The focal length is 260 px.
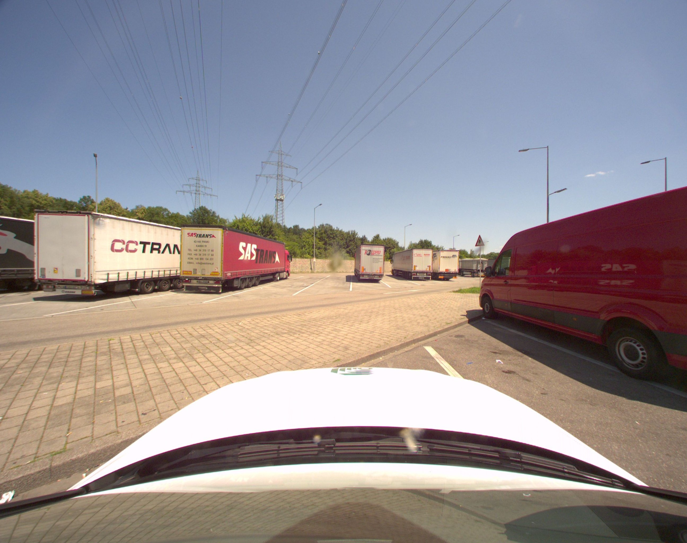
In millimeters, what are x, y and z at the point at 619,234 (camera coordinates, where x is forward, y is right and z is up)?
(3851, 4063, 521)

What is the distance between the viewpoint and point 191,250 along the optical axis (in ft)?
49.4

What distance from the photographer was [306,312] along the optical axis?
26.9ft

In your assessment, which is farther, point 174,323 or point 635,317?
point 174,323

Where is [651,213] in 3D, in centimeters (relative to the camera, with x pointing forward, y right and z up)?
(343, 405, 75)

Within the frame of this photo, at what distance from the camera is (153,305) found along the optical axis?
11.4 metres

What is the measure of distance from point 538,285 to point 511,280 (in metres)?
1.11

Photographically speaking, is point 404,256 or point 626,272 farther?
point 404,256

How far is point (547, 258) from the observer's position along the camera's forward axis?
5.39 meters

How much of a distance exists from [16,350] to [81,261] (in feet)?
31.6

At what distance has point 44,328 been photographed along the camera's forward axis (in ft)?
22.4

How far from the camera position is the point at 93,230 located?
1148 cm

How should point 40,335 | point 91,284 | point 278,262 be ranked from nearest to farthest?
1. point 40,335
2. point 91,284
3. point 278,262

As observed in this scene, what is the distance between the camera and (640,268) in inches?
138

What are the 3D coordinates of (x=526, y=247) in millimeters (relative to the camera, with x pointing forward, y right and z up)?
(6182, 4288, 528)

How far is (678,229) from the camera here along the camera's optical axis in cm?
313

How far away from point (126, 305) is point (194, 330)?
26.4 ft

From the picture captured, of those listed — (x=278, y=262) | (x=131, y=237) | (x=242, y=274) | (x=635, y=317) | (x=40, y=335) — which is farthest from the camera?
(x=278, y=262)

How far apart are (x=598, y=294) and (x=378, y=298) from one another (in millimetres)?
9560

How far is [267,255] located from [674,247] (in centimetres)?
2268

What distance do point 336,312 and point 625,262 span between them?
21.4 feet

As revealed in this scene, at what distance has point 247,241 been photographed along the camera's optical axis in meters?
18.5

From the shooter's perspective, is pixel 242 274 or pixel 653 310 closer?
pixel 653 310
